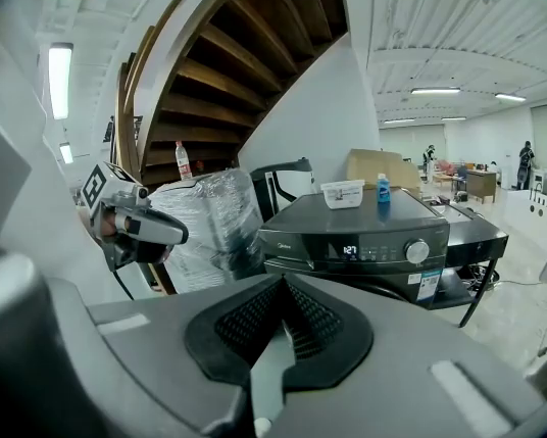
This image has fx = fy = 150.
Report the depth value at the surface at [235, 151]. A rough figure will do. 202 centimeters
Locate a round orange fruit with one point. I can't spot any round orange fruit.
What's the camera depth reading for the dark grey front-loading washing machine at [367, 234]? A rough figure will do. 36 centimeters
